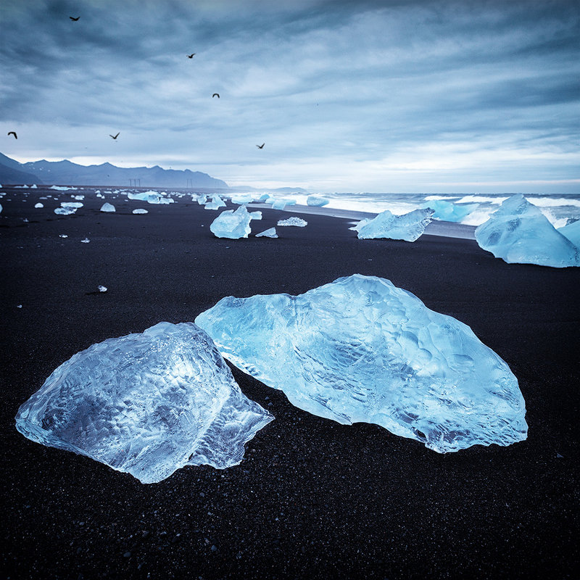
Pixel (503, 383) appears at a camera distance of 122.8 cm.
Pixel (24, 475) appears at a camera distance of 99.6 cm.
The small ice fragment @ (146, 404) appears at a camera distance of 107.8 cm.
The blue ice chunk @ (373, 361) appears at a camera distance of 128.1 cm.
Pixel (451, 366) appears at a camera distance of 123.8 cm.
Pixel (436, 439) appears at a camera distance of 116.0 cm.
